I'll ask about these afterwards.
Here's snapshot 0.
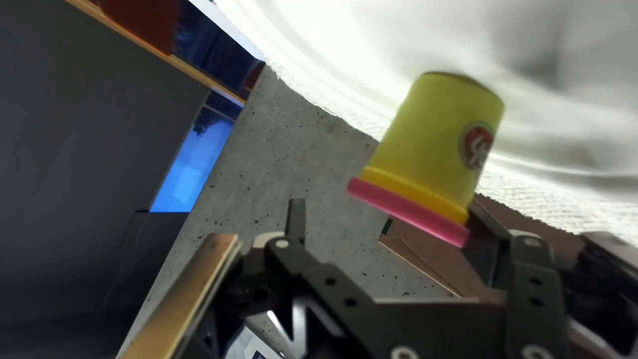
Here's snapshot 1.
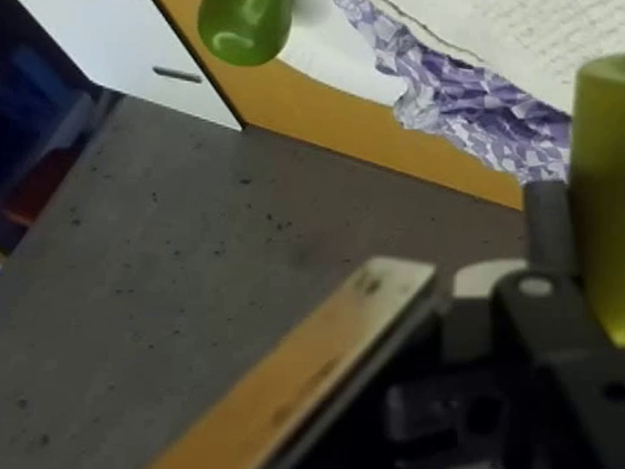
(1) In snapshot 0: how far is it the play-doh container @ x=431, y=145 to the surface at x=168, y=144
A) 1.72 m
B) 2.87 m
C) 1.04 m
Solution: B
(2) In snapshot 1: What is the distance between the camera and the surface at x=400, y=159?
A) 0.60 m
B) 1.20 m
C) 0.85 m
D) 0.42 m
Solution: C
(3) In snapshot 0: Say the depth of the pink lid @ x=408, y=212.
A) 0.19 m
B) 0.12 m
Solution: B
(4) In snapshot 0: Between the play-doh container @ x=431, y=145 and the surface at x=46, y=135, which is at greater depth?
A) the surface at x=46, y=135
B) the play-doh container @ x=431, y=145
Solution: A
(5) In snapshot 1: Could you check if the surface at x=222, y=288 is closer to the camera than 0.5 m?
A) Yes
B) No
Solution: B
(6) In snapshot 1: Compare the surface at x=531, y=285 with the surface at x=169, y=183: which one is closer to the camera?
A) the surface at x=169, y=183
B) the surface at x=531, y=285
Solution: B
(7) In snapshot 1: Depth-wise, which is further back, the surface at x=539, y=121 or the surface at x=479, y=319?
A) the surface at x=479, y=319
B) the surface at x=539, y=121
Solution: B
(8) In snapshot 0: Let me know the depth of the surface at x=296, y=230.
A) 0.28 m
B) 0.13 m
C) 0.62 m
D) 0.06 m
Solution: B
